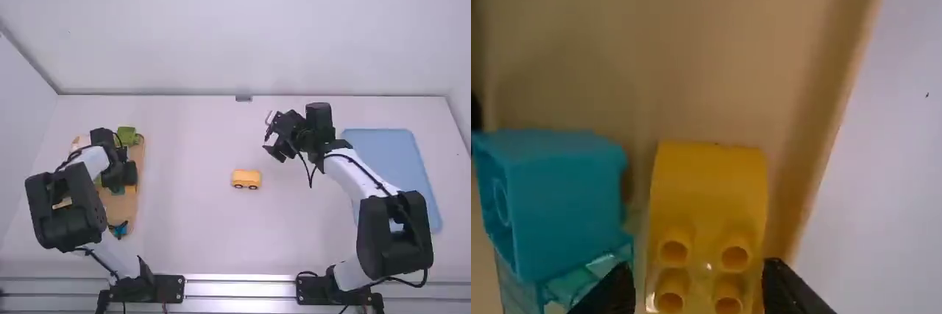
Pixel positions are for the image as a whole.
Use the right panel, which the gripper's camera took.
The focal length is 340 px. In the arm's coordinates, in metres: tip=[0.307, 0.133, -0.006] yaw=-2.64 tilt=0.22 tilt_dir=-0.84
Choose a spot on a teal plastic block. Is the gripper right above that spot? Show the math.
Teal plastic block: pixel (566, 197)
Where the gripper would land: (700, 276)
Offset right in the picture ≈ -0.034 m
Offset up in the picture ≈ 0.025 m
Picture right, in the arm's axes = (cos(yaw), sin(yaw)) = (cos(-2.64), sin(-2.64)) = (-0.877, -0.481)
Picture up, in the arm's axes = (-sin(yaw), cos(yaw)) = (0.481, -0.877)
Move = offset right · picture right + offset up · picture up = -0.034 · (-0.877, -0.481) + 0.025 · (0.481, -0.877) = (0.042, -0.006) m
Goal = tip + move = (0.307, 0.133) + (0.042, -0.006) = (0.349, 0.127) m
Length of the move = √(0.042² + (-0.006)²) = 0.042 m
Lined up (within 0.02 m)? 0.042 ≥ 0.02, so no
